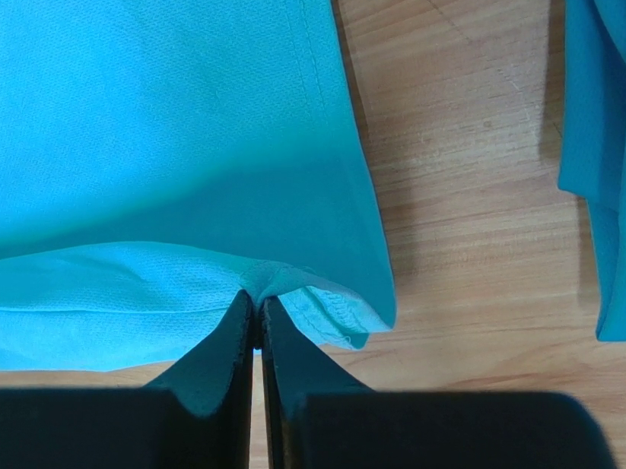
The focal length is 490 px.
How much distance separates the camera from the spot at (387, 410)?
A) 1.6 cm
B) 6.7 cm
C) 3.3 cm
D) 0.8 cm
C) 3.3 cm
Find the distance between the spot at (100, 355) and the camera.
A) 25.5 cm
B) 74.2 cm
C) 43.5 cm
A) 25.5 cm
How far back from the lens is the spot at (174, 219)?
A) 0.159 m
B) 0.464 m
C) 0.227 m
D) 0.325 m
C) 0.227 m
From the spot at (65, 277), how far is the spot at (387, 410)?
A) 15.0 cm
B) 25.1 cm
B) 25.1 cm
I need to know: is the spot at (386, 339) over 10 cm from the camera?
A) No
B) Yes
B) Yes
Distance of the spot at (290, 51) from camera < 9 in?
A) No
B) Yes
B) Yes
